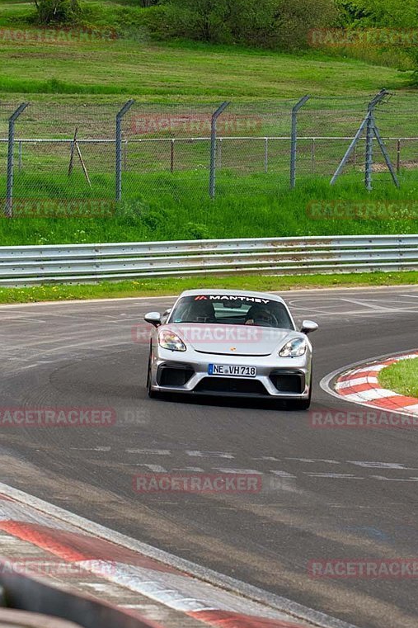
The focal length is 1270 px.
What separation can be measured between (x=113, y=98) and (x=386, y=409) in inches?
1836

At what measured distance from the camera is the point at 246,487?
344 inches

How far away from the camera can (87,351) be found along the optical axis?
1763 centimetres

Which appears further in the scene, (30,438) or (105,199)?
(105,199)

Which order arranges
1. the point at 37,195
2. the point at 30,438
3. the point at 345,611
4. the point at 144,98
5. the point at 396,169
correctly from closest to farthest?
the point at 345,611 < the point at 30,438 < the point at 37,195 < the point at 396,169 < the point at 144,98

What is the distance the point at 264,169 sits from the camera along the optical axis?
42283mm

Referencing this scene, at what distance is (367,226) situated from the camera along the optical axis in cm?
3743

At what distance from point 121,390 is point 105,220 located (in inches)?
770

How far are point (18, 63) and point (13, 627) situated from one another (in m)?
70.3

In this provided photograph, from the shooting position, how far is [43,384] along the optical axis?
14.1m

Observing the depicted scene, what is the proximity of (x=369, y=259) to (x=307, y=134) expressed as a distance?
862 inches

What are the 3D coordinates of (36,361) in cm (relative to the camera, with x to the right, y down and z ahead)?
(-221, 60, 1630)

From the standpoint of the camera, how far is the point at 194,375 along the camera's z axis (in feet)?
43.8

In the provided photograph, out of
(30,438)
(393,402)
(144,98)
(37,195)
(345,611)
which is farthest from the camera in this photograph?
(144,98)

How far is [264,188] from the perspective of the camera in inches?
1465

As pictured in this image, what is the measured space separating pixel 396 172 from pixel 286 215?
23.4ft

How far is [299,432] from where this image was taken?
1175 cm

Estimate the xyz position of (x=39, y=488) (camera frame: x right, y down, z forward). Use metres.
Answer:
(-1.13, 1.16, 8.44)

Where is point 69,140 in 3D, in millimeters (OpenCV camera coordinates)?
(-3209, -3985, 29399)

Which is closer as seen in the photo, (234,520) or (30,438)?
(234,520)

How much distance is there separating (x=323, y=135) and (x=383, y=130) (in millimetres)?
2841

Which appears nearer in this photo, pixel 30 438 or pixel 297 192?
pixel 30 438

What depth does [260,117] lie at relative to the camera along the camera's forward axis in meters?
57.5
